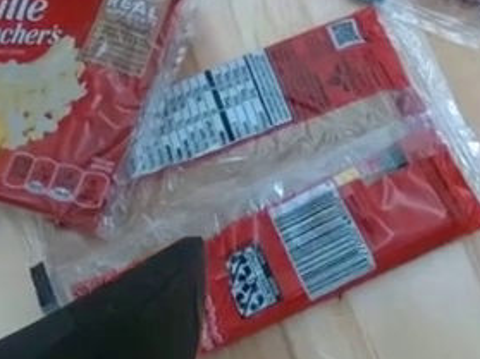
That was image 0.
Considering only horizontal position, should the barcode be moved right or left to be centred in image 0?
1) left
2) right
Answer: 1)
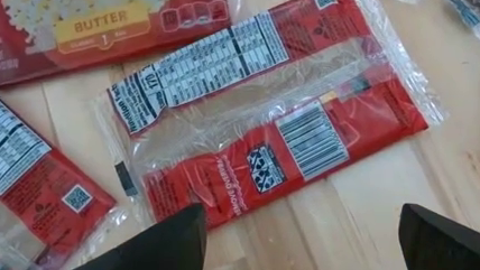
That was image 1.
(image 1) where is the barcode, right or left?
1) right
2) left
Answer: 1)
